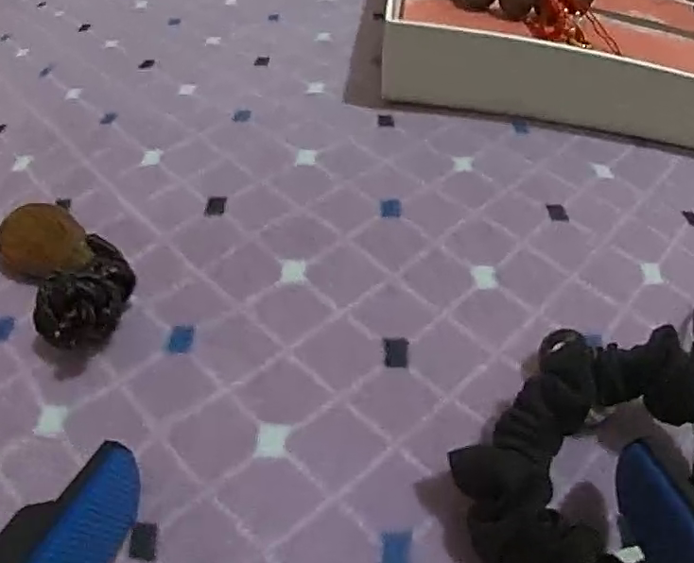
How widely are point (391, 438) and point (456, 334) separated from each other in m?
0.04

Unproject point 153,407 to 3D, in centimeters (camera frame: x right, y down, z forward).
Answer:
(-4.6, 3.0, 13.0)

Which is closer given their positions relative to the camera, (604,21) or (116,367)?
(116,367)

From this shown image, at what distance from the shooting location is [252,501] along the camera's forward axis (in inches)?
4.59

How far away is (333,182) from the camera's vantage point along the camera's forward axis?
187mm

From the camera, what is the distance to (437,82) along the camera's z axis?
21.1 cm

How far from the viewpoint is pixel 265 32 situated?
0.27 metres

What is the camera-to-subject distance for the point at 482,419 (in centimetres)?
13.2

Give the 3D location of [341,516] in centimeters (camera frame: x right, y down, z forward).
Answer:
(-0.1, 5.0, 11.6)

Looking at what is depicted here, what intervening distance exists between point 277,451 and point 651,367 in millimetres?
85

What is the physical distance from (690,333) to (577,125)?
0.336 feet

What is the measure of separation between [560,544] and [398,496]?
0.04 m

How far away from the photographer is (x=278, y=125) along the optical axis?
209 mm

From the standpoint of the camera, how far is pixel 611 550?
0.359 ft

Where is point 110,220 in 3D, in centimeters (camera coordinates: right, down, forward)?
(-7.5, -1.9, 17.3)

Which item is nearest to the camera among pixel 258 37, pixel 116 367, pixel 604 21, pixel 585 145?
pixel 116 367

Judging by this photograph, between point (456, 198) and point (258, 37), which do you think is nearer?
point (456, 198)

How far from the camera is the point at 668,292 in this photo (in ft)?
0.52

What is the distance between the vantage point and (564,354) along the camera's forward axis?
0.12 metres

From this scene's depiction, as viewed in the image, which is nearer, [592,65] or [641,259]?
[641,259]

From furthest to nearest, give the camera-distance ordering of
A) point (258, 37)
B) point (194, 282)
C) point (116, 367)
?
1. point (258, 37)
2. point (194, 282)
3. point (116, 367)

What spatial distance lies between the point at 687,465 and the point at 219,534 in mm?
111

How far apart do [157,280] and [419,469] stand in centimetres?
8.7
